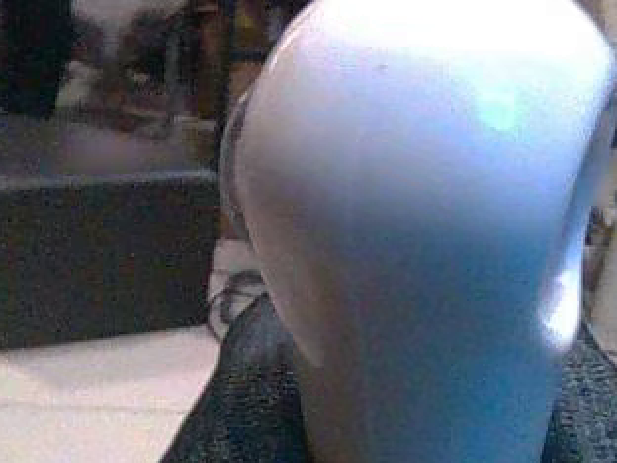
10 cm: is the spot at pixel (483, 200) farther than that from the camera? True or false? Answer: False.
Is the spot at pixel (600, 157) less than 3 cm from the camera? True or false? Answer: False.
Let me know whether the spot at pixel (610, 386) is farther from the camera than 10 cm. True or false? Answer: False.
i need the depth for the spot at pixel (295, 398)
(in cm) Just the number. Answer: 7
